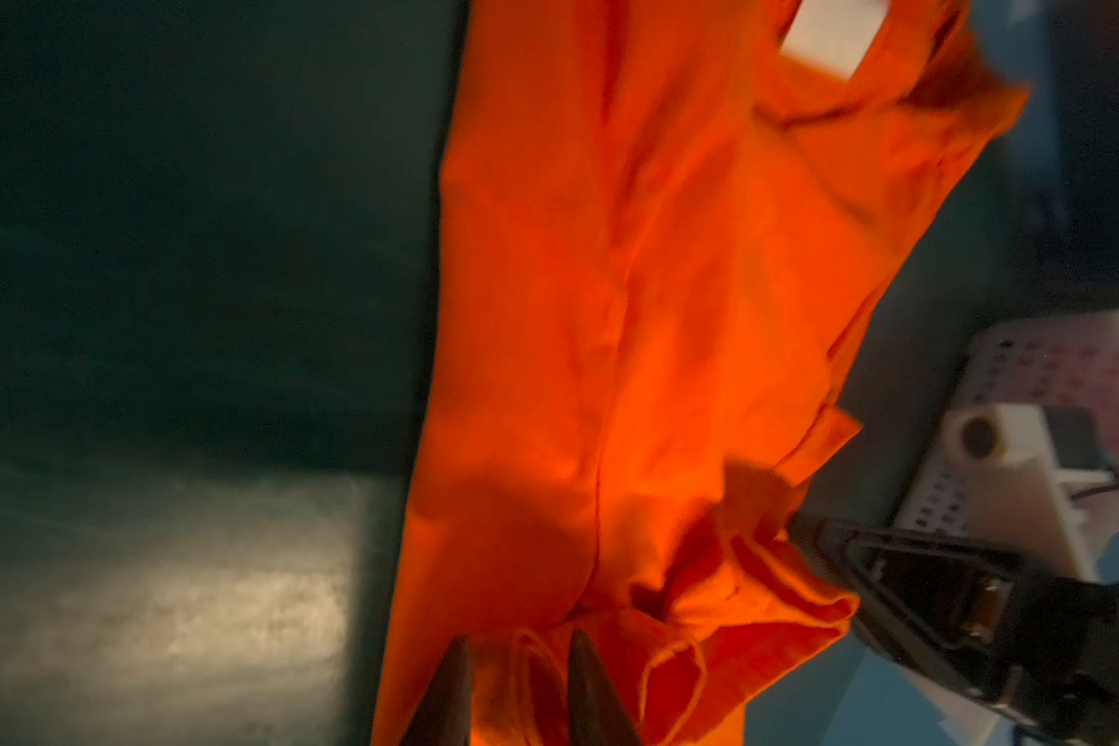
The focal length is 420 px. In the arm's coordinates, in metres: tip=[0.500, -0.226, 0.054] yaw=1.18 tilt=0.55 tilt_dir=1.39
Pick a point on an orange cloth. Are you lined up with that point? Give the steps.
Orange cloth: at (695, 198)
Where the gripper would land: (467, 557)
Error right in the picture ≈ 0.068 m
Error up in the picture ≈ 0.087 m
Picture right, in the arm's axes = (cos(yaw), sin(yaw)) = (cos(1.18), sin(1.18)) = (0.381, 0.925)
Picture up, in the arm's axes = (-sin(yaw), cos(yaw)) = (-0.925, 0.381)
Move = error right * picture right + error up * picture up = 0.068 * (0.381, 0.925) + 0.087 * (-0.925, 0.381) = (-0.055, 0.096) m
Goal = tip + move = (0.500, -0.226) + (-0.055, 0.096) = (0.445, -0.130) m
Distance to move = sqrt((-0.055)^2 + 0.096^2) = 0.111 m
Lined up (within 0.02 m)? 0.111 >= 0.02, so no
